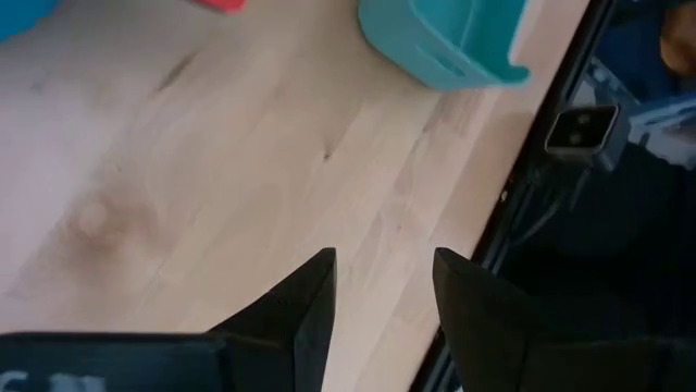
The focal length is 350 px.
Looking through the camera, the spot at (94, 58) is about 15.3 cm away.
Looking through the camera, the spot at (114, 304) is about 16.3 cm away.
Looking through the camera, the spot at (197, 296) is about 17.9 cm away.
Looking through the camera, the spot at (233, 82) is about 18.1 cm away.
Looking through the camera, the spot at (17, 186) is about 14.4 cm away.
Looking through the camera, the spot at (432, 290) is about 25.4 cm away.
